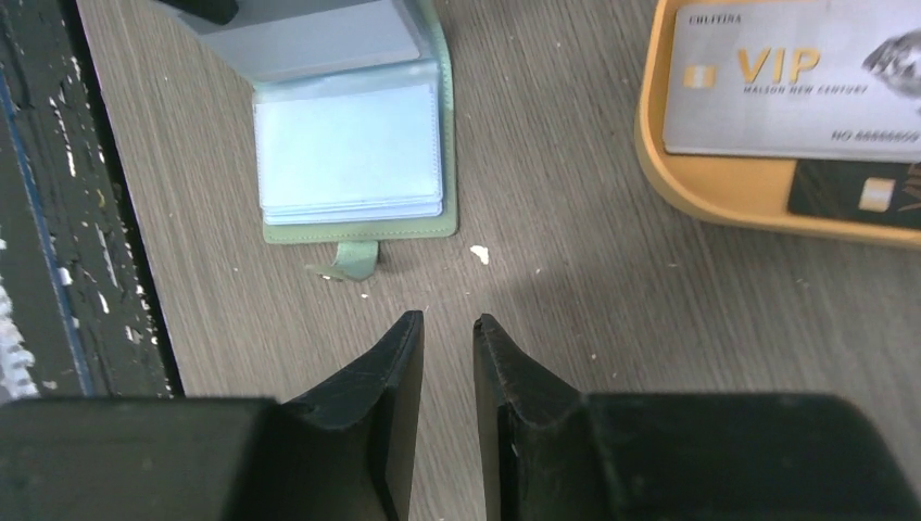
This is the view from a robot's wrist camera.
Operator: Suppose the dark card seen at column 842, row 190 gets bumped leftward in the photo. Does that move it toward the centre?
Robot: Yes
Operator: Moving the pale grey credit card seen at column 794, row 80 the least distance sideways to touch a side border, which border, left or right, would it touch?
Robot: Right
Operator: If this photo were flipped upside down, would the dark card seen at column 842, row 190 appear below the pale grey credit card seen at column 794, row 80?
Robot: No
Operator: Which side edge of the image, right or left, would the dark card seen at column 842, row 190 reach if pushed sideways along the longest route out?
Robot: Left
